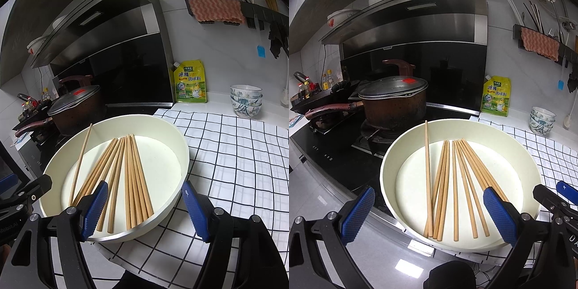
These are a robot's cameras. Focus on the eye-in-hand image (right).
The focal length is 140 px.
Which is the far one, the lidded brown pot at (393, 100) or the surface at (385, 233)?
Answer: surface at (385, 233)
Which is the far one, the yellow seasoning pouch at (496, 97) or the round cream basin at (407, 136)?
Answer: yellow seasoning pouch
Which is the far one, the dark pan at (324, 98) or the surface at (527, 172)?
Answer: dark pan at (324, 98)
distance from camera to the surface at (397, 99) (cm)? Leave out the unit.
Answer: 27.9
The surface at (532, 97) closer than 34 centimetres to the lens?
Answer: no
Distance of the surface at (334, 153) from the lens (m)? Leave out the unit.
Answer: 0.345
